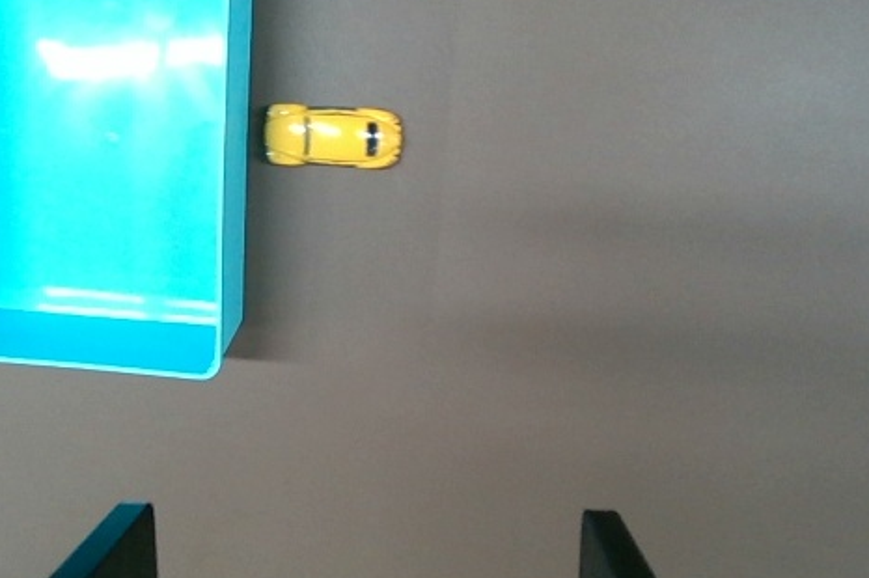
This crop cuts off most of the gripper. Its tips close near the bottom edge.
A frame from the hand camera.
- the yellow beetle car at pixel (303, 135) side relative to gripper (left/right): Left
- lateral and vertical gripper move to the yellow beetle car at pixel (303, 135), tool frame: Left: 0.076 m, up: 0.137 m
